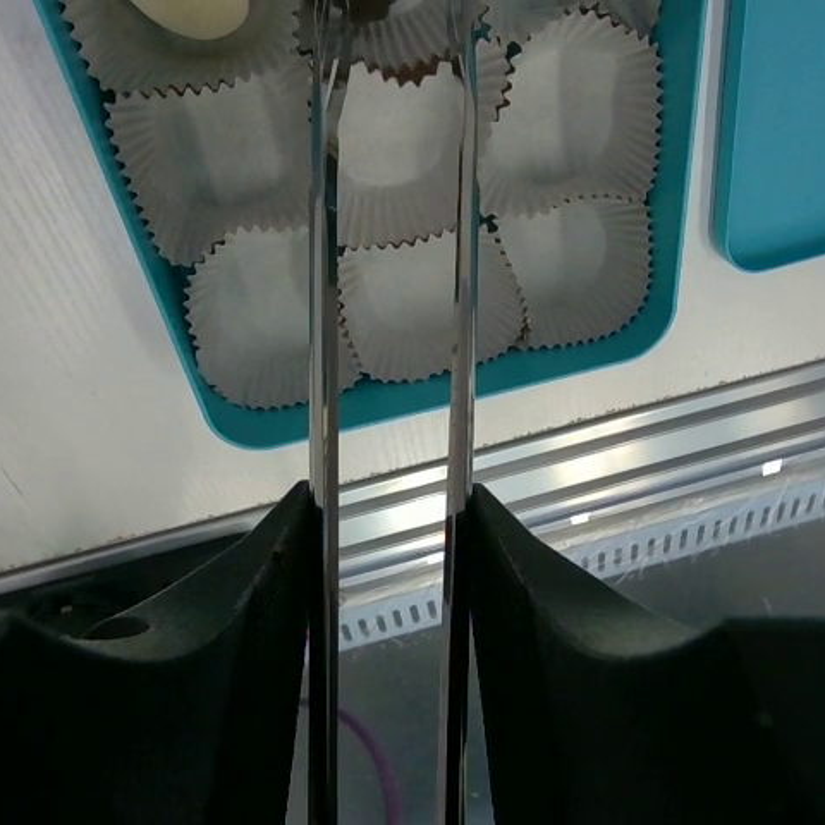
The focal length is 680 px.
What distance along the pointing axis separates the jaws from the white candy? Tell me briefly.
14.6 cm in the pointing direction.
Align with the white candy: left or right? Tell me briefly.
Left, I think.
